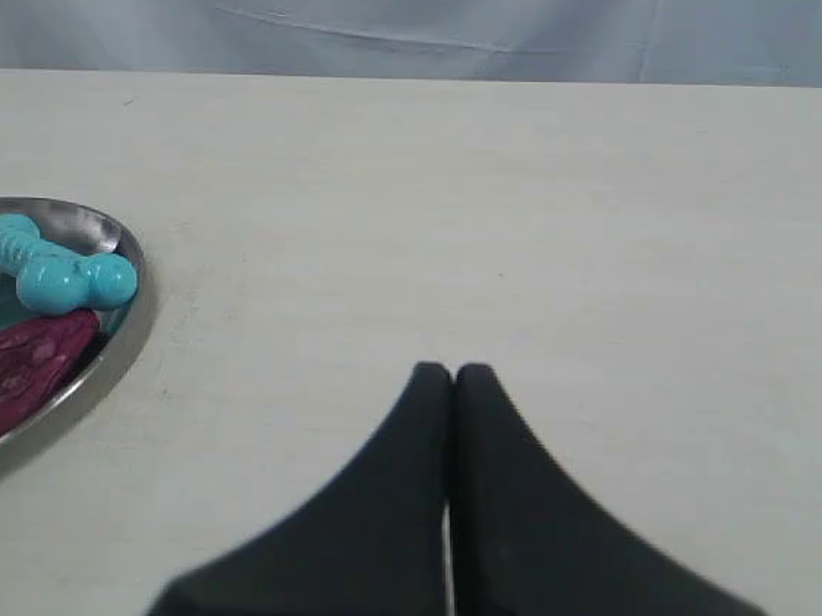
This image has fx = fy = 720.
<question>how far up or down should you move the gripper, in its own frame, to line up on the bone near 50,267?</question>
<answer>down: 7.4 cm</answer>
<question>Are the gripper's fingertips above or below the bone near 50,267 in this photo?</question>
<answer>below</answer>
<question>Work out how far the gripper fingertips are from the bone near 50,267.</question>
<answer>approximately 32.8 cm</answer>
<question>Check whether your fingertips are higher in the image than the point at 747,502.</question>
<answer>yes</answer>
